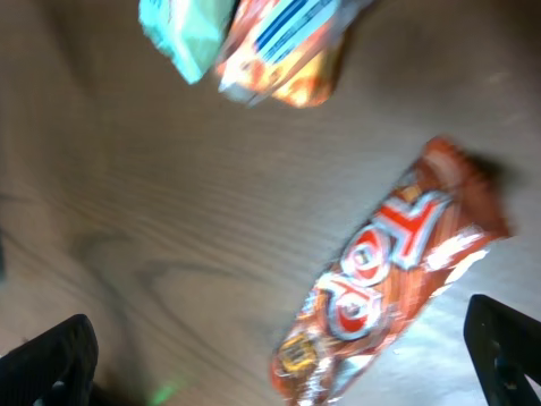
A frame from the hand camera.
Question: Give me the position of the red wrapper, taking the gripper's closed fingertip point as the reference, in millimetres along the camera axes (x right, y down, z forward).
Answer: [67, -27, 51]

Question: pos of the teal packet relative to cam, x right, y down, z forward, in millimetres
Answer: [-38, -81, 166]

